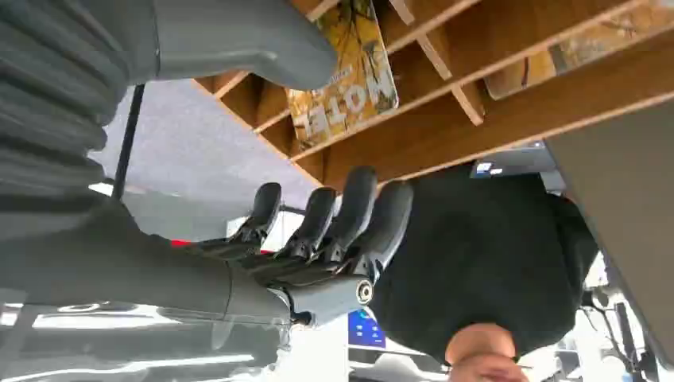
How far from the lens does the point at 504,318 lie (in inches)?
24.22

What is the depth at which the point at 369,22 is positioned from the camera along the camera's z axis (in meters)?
0.123
